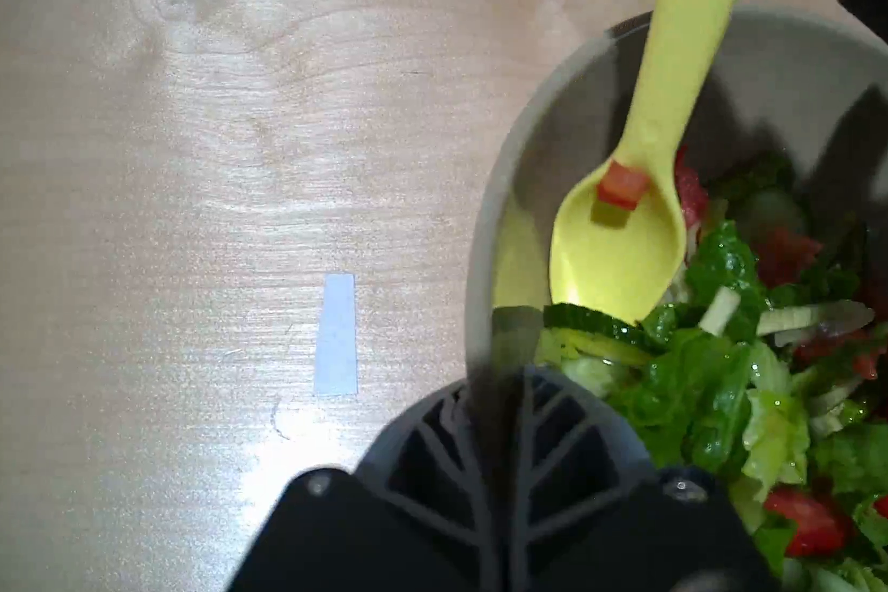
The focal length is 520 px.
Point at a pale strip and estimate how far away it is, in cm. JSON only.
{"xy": [336, 334], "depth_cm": 17.2}
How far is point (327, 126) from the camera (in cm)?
21.0
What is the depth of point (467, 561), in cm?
7.2
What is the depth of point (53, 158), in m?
0.175
